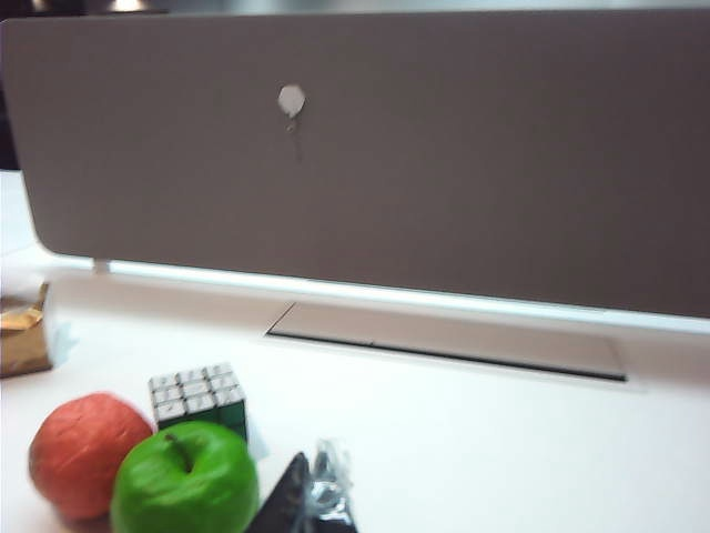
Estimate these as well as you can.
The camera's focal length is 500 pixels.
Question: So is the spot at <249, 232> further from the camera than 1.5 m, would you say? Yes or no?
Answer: no

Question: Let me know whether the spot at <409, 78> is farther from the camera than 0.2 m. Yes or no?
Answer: yes

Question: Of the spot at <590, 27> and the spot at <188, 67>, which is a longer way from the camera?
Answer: spot at <188, 67>

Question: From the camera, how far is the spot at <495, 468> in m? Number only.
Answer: 0.367

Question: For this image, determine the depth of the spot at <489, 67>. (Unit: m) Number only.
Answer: 0.528

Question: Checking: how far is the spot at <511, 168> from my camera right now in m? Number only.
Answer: 0.559

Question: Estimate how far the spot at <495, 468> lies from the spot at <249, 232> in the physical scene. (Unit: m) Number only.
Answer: 0.427

